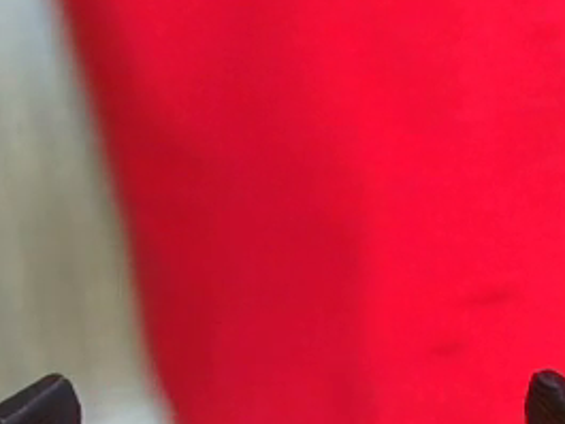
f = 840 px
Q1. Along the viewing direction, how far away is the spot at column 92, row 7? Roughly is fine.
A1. Roughly 21 centimetres from the viewpoint.

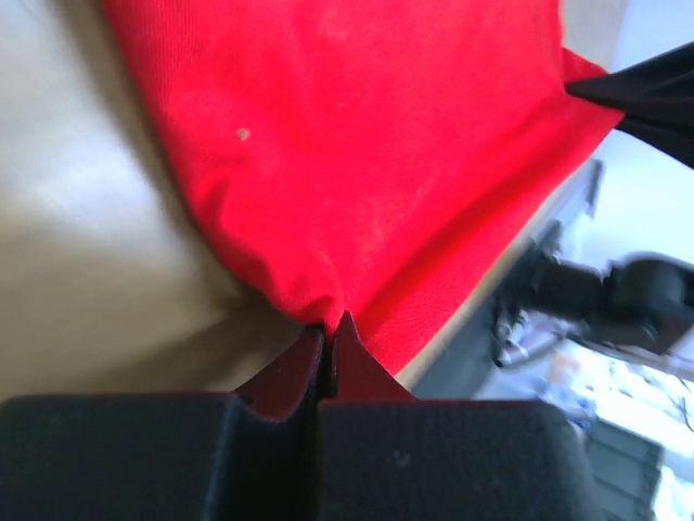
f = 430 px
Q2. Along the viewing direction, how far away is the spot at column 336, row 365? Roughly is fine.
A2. Roughly 10 centimetres from the viewpoint.

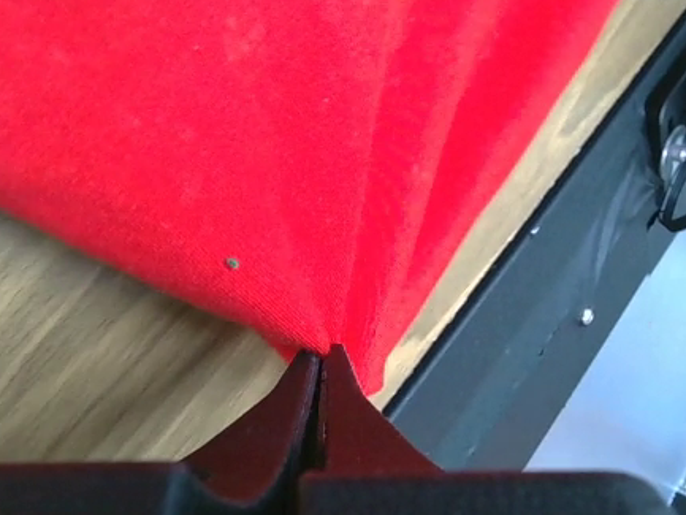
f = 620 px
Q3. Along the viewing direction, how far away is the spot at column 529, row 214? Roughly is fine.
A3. Roughly 25 centimetres from the viewpoint.

